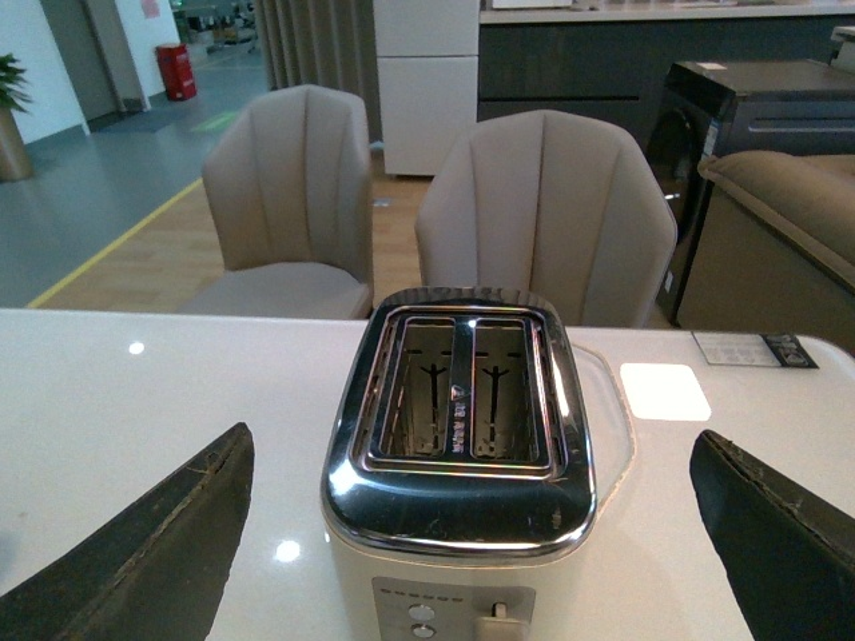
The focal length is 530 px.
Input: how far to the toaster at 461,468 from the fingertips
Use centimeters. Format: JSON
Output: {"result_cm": 20.1}
